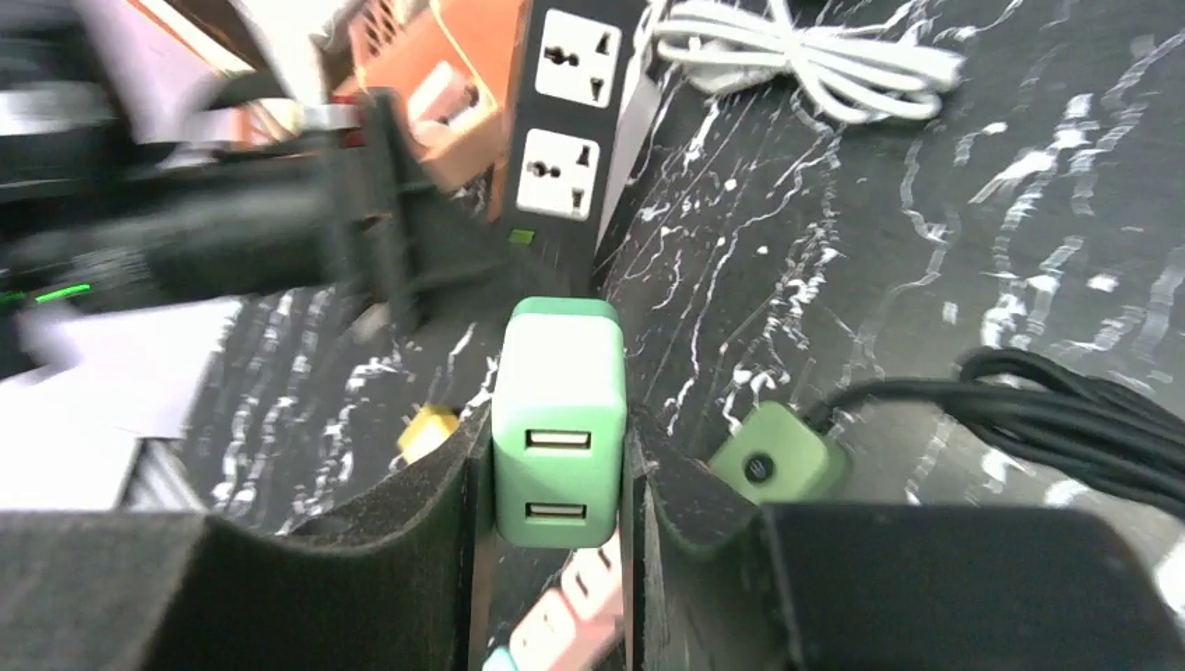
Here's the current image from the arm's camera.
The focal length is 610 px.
Distance to the camera of the black power strip at (577, 31), compared with the green power strip at (556, 406): farther.
the on-screen vertical direction for getting the black power strip at (577, 31) to the green power strip at (556, 406) is down
